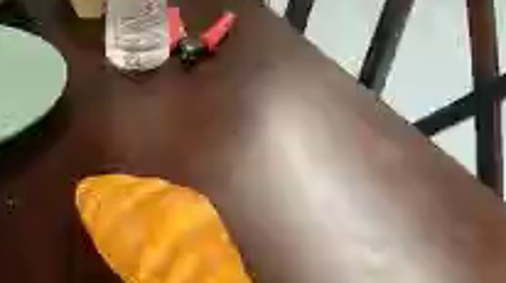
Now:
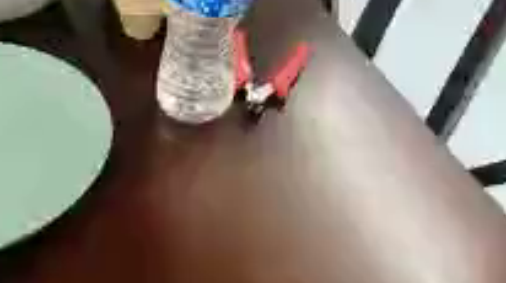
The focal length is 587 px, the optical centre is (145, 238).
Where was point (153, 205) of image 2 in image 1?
[107, 130]
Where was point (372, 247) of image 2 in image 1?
[287, 140]
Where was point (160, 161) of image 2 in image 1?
[112, 102]
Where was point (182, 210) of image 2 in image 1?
[130, 126]
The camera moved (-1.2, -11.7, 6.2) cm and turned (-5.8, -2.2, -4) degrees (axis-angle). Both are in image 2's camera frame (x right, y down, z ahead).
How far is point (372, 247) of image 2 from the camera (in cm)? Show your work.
Same point in image 1: (287, 140)
Lens distortion: small
Corrected for the turn = (287, 140) rotated by (5.8, 2.2, 4) degrees = (323, 88)
Shift in y = 88 - 247 = -159 px
Pixels from centre = 88 - 238 = -150 px
Depth = (focal length * move down - pixels from centre * move ahead) / shift = (587 * (-11.7) - (-150) * 6.2) / (-159) = (-6867.9 - (-930)) / (-159) = -5937.9 / (-159) = 37.3 cm
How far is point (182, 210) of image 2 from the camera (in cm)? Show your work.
Same point in image 1: (130, 126)
Lens distortion: small
Corrected for the turn = (130, 126) rotated by (5.8, 2.2, 4) degrees = (163, 63)
Shift in y = 63 - 210 = -147 px
Pixels from centre = 63 - 238 = -175 px
Depth = (focal length * move down - pixels from centre * move ahead) / shift = (587 * (-11.7) - (-175) * 6.2) / (-147) = (-6867.9 - (-1085)) / (-147) = -5782.9 / (-147) = 39.3 cm
